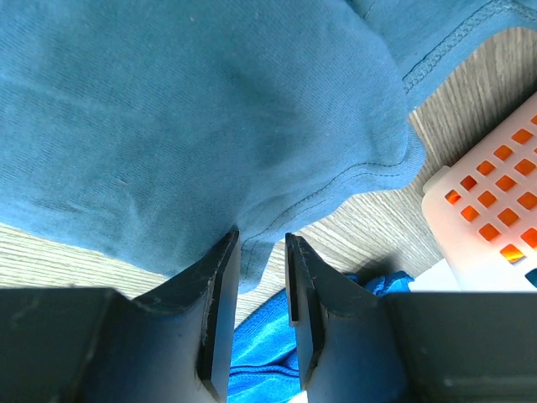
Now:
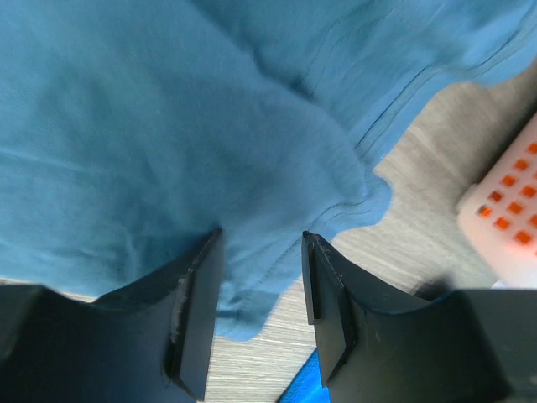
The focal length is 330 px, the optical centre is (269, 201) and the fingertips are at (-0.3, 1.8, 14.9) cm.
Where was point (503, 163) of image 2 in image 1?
[484, 147]
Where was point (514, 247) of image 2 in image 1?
[476, 241]
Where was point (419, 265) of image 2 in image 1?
[371, 242]
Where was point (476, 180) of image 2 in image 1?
[450, 161]
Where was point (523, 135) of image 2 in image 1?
[511, 120]
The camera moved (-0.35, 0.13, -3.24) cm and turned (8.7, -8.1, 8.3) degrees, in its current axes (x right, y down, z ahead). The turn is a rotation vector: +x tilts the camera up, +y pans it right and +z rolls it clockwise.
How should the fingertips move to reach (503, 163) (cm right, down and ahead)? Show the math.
Same point in image 1: (484, 147)
Lens distortion: small
Corrected for the turn = (484, 147) rotated by (-8.7, 8.1, -8.3) degrees = (544, 158)
Parallax in x = 544 - 503 = 41 px
Pixels from centre = 544 - 269 = 275 px
Depth = (focal length · move right - pixels from centre · move ahead) / parallax = (330 · (-0.35) - 275 · (-3.24)) / 41 = (-115.5 - (-891)) / 41 = 775.5 / 41 = 18.9 cm
Right of the camera ≈ 13.6 cm
Down from the camera ≈ -2.2 cm
Offset = (right, down, depth) - fingertips = (13.6, -2.2, 18.9) - (-0.3, 1.8, 14.9) = (13.9, -4.0, 4.0) cm
Between the fingers? no
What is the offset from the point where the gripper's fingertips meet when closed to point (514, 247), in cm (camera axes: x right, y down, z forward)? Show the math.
Same point in image 1: (476, 241)
Lens distortion: small
Corrected for the turn = (476, 241) rotated by (-8.7, 8.1, -8.3) degrees = (563, 262)
Parallax in x = 563 - 514 = 49 px
Pixels from centre = 563 - 269 = 294 px
Depth = (focal length · move right - pixels from centre · move ahead) / parallax = (330 · (-0.35) - 294 · (-3.24)) / 49 = (-115.5 - (-952.56)) / 49 = 837.06 / 49 = 17.1 cm
Right of the camera ≈ 12.9 cm
Down from the camera ≈ 2.4 cm
Offset = (right, down, depth) - fingertips = (12.9, 2.4, 17.1) - (-0.3, 1.8, 14.9) = (13.2, 0.6, 2.2) cm
Between the fingers? no
